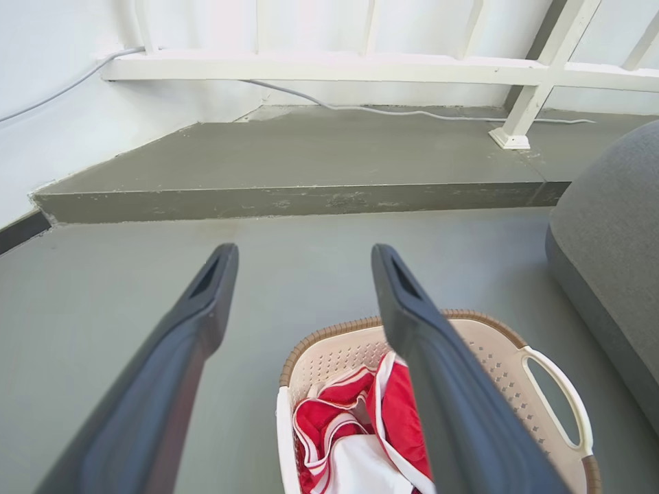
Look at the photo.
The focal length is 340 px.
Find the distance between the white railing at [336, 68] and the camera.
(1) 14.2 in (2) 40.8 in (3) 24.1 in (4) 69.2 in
3
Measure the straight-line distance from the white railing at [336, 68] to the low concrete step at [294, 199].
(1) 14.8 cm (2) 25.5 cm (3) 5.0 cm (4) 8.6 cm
2
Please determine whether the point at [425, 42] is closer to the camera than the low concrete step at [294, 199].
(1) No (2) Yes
1
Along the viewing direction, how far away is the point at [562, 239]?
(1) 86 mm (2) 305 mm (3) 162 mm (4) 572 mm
4
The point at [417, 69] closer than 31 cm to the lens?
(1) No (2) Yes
1
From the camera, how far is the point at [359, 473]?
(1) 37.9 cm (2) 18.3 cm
1
